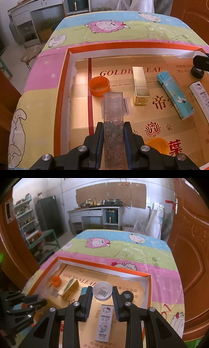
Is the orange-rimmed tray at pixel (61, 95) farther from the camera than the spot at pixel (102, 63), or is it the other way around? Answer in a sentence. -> I think the spot at pixel (102, 63).
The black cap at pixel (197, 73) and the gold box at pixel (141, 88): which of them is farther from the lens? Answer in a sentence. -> The black cap lies farther out.
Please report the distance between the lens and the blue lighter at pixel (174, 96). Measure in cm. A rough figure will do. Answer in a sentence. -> It's about 15 centimeters away.
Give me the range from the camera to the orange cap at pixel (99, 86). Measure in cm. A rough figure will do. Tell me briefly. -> Roughly 18 centimeters from the viewpoint.
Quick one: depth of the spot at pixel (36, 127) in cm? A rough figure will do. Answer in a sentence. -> Its depth is about 14 centimeters.
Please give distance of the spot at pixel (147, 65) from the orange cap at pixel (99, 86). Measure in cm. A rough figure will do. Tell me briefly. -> Roughly 10 centimeters.
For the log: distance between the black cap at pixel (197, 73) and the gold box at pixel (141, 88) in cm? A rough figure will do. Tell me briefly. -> About 14 centimeters apart.
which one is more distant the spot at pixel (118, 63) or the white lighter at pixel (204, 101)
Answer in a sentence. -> The spot at pixel (118, 63) sits farther back.
